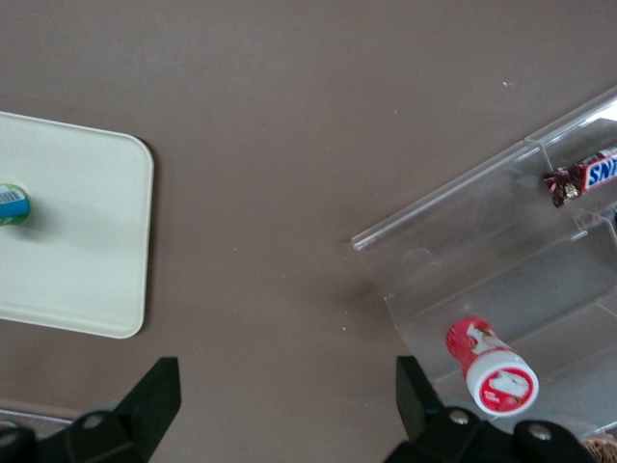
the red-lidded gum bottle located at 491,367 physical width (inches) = 2.1
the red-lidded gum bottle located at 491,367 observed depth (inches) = 12.1
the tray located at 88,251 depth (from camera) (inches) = 18.5
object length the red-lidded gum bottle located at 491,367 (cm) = 9.9
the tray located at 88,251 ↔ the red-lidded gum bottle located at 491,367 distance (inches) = 18.6
